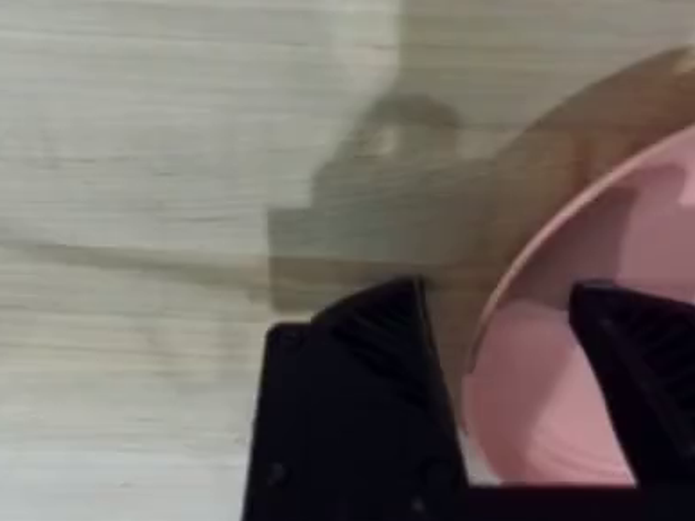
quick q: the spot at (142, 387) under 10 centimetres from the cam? no
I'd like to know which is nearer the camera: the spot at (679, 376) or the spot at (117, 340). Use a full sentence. Of the spot at (679, 376) and the spot at (117, 340), the lower depth value goes to the spot at (679, 376).
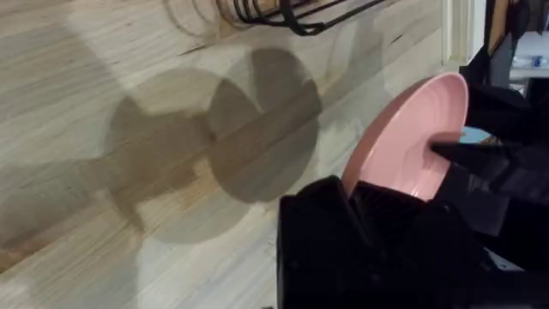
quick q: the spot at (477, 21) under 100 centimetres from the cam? yes
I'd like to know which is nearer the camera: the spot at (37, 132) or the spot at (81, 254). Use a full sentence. Of the spot at (37, 132) and the spot at (81, 254), the lower depth value goes to the spot at (37, 132).
